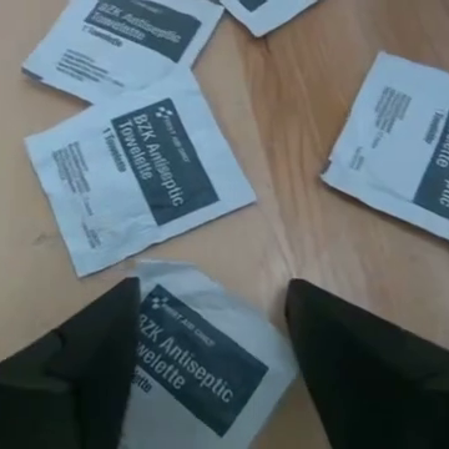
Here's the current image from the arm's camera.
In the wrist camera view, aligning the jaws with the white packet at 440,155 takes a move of 1.9 inches right and 1.5 inches up.
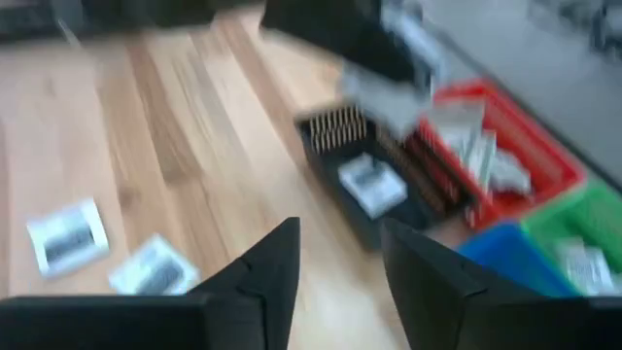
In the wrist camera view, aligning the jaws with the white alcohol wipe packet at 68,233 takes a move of 9.0 inches left and 3.5 inches down.
